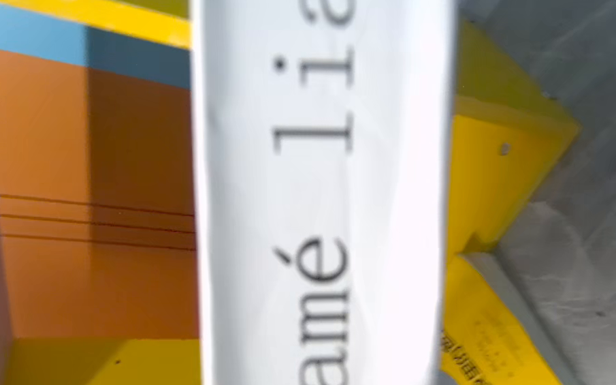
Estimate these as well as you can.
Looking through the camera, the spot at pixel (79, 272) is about 76 centimeters away.
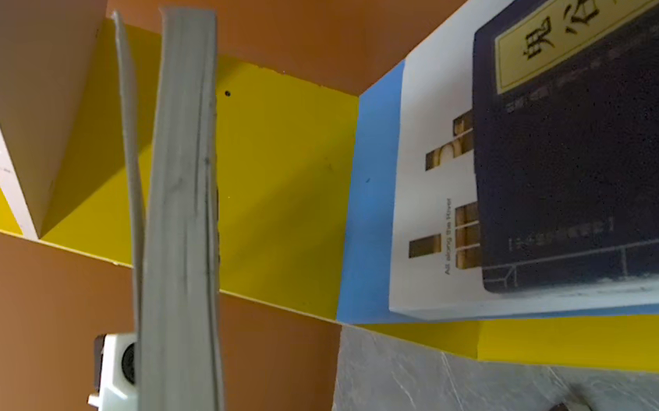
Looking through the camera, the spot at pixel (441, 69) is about 36 centimeters away.
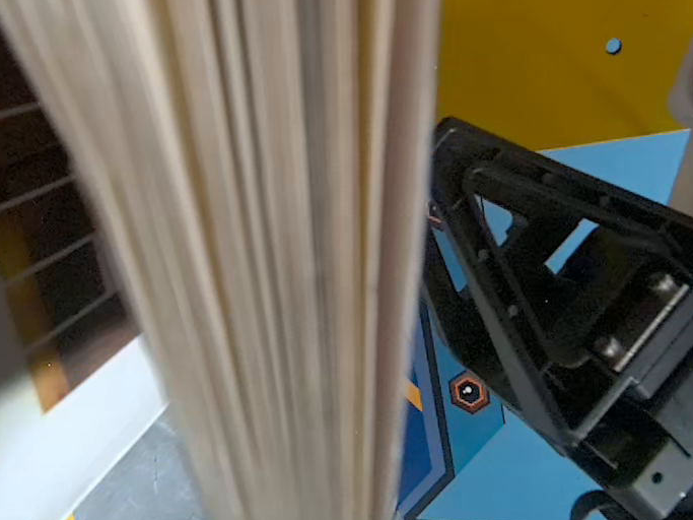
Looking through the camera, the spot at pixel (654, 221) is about 18 centimeters away.
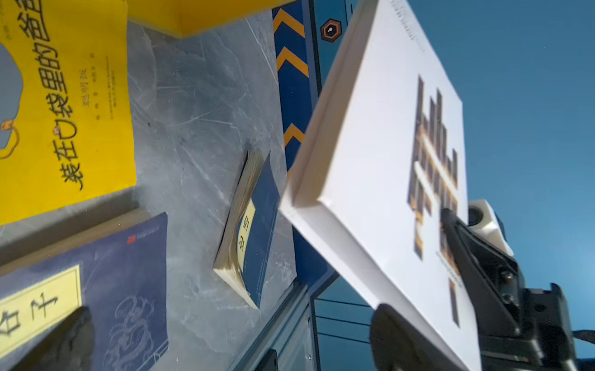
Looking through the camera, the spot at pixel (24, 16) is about 15 centimeters away.
